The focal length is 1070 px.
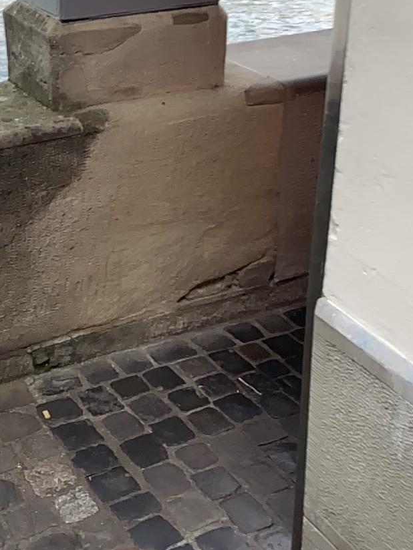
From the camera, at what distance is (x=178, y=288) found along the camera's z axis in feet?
9.71

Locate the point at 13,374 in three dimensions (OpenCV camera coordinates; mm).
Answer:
(-500, 255, 2765)

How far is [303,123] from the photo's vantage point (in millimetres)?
2922

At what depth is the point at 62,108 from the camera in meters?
2.63

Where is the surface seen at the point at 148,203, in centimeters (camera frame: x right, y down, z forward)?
(-15, -19, 279)

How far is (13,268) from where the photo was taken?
2.65 m

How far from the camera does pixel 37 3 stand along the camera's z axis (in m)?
2.62

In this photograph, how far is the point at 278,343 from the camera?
2.98 metres

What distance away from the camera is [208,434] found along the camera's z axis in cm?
259

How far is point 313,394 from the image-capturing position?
1.75 m

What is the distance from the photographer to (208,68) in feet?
9.11
